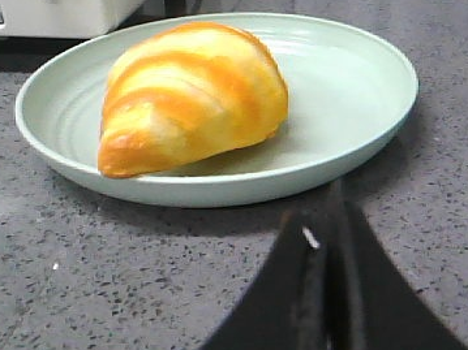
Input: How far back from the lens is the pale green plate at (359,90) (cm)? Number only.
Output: 36.1
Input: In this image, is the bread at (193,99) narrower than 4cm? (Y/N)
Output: N.
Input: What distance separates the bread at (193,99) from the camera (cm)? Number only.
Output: 25.8
